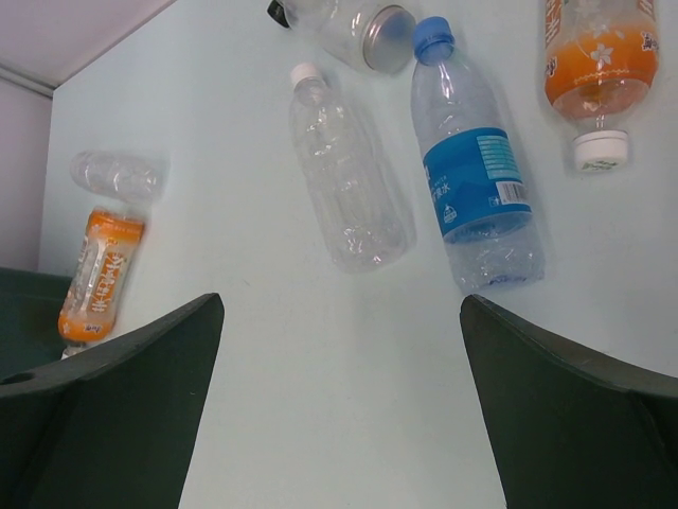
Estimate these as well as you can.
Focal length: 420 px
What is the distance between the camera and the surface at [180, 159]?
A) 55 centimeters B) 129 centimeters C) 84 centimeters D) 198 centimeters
A
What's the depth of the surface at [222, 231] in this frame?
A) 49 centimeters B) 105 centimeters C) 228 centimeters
A
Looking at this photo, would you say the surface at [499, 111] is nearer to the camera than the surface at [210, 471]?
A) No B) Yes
B
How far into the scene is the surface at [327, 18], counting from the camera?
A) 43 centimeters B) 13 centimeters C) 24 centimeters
A
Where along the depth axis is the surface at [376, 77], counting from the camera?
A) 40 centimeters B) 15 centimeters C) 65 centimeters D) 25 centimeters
A
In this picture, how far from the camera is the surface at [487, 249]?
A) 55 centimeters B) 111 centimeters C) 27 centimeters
C
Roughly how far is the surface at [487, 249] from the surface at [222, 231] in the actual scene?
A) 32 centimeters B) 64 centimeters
A
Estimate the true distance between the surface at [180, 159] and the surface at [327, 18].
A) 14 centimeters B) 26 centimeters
B
